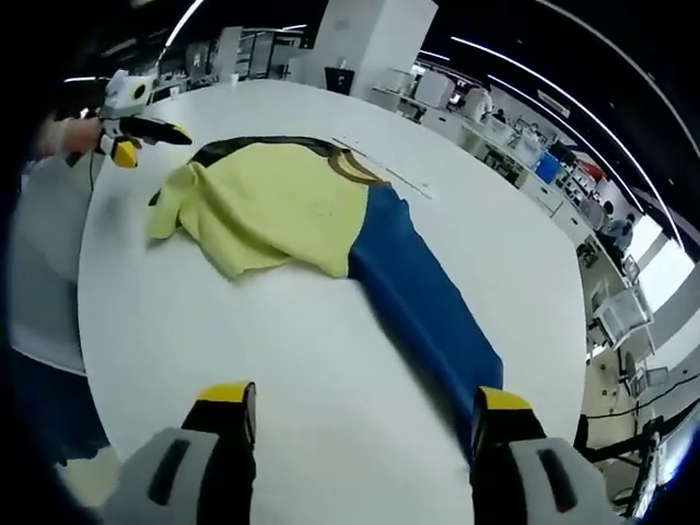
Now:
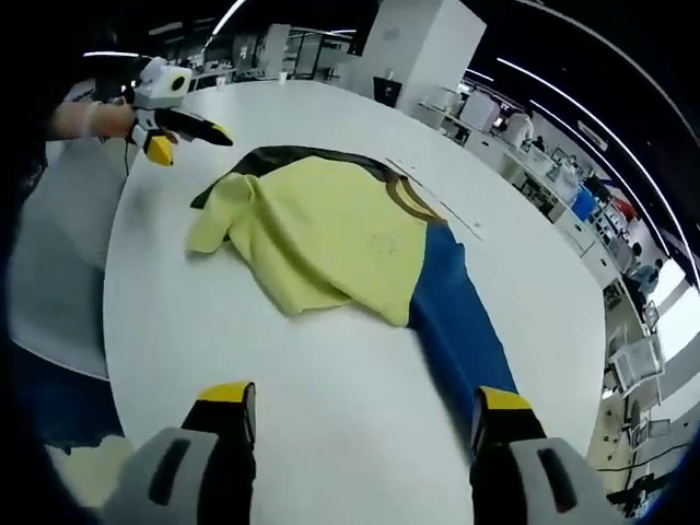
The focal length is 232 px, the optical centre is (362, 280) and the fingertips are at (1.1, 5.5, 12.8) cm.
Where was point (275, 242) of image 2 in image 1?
[220, 218]
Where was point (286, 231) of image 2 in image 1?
[229, 208]
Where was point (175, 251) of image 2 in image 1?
[137, 242]
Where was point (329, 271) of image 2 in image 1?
[270, 236]
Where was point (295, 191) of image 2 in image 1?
[239, 174]
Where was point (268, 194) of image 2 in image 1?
[213, 179]
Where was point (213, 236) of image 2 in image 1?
[166, 222]
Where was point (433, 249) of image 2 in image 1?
[374, 207]
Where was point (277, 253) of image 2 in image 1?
[221, 227]
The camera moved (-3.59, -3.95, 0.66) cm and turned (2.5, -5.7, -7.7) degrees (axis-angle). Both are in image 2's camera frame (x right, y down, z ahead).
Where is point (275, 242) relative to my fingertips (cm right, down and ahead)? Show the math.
In image 1: (220, 218)
Lens distortion: too large to triangulate
Depth by eye ≈ 22.2 cm
Right of the camera ≈ -8.8 cm
Down from the camera ≈ -3.9 cm
Offset = (right, down, depth) - fingertips = (-8.8, -3.9, 22.2) - (1.1, 5.5, 12.8) = (-9.9, -9.4, 9.4) cm
Would the fingertips close on that exact spot? no
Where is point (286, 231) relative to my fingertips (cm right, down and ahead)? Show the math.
In image 1: (229, 208)
Lens distortion: too large to triangulate
Depth by eye ≈ 22.1 cm
Right of the camera ≈ -7.7 cm
Down from the camera ≈ -5.0 cm
Offset = (right, down, depth) - fingertips = (-7.7, -5.0, 22.1) - (1.1, 5.5, 12.8) = (-8.8, -10.5, 9.3) cm
Would the fingertips close on that exact spot? no
